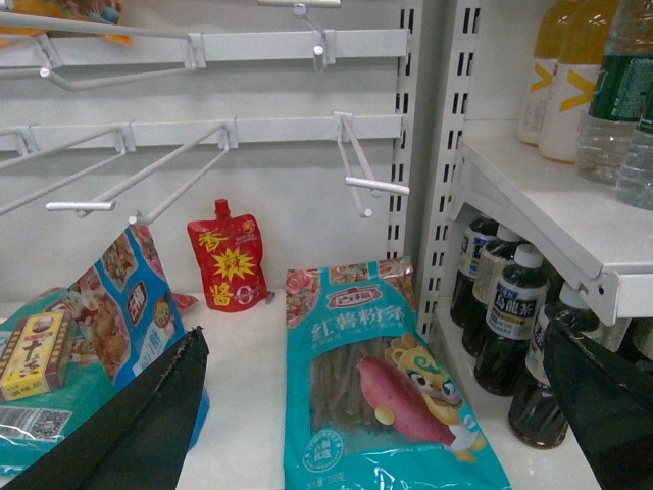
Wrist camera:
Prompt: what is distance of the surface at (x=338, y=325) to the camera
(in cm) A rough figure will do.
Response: 53cm.

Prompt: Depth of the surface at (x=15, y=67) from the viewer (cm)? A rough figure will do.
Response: About 47cm.

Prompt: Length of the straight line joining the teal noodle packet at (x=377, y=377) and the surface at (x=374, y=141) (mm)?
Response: They're about 318mm apart.

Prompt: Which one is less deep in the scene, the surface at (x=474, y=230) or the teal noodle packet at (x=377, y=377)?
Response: The teal noodle packet at (x=377, y=377) is closest.

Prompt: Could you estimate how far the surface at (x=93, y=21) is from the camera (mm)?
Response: The surface at (x=93, y=21) sits about 413mm away.

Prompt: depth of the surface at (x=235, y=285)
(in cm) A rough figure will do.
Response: That's 61cm.

